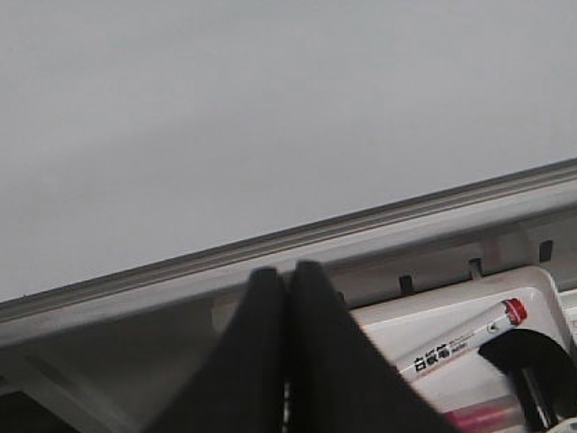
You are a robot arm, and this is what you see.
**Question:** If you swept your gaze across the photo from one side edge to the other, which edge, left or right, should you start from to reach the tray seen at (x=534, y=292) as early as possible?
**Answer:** right

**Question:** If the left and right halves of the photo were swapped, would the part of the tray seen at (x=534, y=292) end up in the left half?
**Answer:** yes

